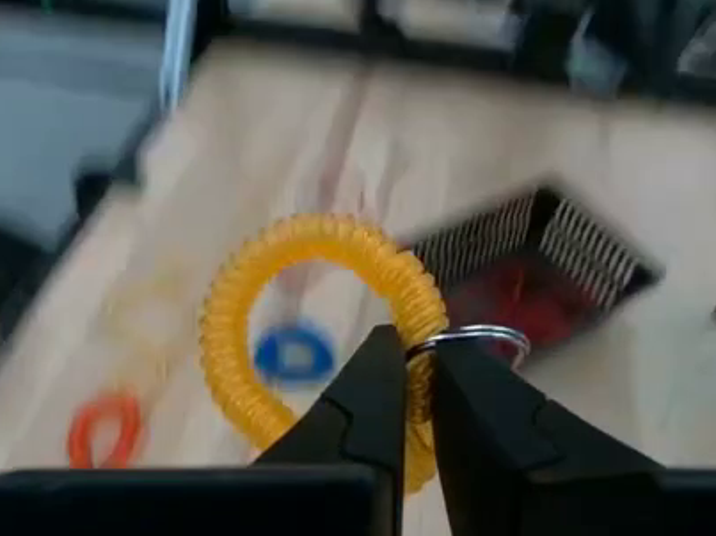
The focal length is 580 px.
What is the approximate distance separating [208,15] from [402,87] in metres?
0.225

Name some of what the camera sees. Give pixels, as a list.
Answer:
- small metal key ring (525,339)

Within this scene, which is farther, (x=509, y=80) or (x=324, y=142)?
(x=509, y=80)

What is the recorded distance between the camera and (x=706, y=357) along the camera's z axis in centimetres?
39.6

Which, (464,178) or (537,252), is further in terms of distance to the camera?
(464,178)

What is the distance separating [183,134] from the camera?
0.539 m

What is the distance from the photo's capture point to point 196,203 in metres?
0.479

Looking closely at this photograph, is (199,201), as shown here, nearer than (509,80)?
Yes

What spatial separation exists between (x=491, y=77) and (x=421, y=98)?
89 mm

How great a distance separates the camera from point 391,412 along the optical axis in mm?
70

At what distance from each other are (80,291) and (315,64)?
35.6cm

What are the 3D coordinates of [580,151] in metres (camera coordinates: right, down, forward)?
(0.211, -0.111, 0.541)

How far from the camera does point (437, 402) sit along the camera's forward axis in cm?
8.5

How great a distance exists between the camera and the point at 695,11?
35.9cm

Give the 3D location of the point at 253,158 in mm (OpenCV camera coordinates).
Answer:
(-95, -99, 517)

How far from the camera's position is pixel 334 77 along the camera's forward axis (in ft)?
2.006

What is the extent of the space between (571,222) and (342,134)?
0.232 m

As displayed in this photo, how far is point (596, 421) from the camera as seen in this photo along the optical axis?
14.27 inches
